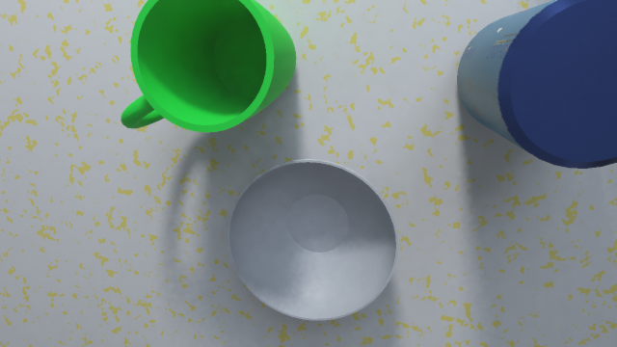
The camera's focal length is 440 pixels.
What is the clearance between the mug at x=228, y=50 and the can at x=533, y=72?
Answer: 101 mm
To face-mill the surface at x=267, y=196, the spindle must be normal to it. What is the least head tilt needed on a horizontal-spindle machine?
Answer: 48 degrees
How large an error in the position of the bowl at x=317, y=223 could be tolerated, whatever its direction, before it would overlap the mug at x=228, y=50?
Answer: 37 mm
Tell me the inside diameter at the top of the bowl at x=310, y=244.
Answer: 112 mm
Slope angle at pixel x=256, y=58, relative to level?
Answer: 0 degrees
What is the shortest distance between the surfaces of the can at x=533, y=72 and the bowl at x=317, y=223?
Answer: 74 mm
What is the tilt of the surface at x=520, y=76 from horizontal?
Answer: 0 degrees
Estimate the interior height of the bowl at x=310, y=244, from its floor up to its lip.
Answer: 38 mm
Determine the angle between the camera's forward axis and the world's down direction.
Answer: 17 degrees
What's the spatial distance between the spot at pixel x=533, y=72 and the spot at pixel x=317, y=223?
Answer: 188 mm
